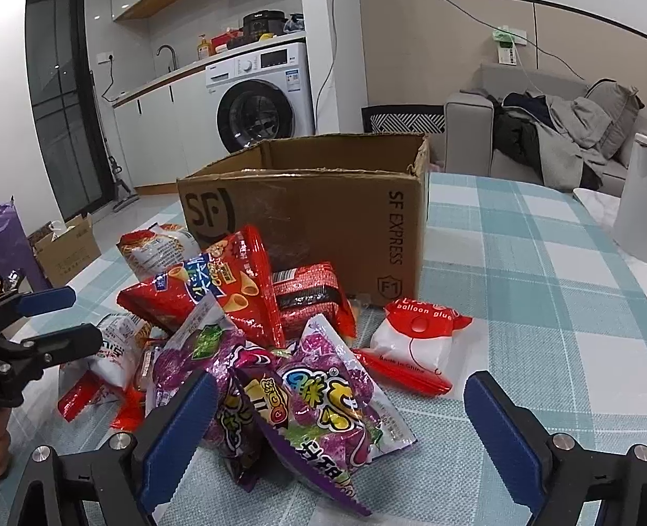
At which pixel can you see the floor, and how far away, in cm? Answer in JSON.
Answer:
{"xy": [121, 221], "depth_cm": 227.8}

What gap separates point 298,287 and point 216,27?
305.8 cm

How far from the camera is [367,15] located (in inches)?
85.02

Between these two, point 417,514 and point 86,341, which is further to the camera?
point 86,341

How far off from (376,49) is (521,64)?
4.215ft

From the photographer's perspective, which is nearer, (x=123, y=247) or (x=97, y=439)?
(x=97, y=439)

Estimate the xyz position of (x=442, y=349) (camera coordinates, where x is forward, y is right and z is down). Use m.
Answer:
(0.186, 0.074, 0.053)

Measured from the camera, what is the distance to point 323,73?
181.0cm

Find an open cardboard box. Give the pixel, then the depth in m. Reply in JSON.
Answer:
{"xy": [321, 218], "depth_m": 0.227}

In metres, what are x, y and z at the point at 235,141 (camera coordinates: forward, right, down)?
(1.955, -0.582, -0.799)

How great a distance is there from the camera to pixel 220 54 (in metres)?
1.73

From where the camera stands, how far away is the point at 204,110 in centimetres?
200.9

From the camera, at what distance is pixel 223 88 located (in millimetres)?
1838

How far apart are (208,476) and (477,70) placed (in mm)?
2852

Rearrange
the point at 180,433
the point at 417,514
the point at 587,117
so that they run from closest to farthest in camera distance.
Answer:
1. the point at 180,433
2. the point at 417,514
3. the point at 587,117

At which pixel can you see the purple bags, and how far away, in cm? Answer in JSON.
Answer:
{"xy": [321, 407], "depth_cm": 13.9}

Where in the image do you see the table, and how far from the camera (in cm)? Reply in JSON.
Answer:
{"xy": [562, 292], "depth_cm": 24.4}

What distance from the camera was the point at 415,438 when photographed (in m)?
0.16

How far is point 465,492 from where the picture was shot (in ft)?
0.41

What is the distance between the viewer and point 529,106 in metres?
1.21

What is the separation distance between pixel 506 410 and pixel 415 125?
2294 mm
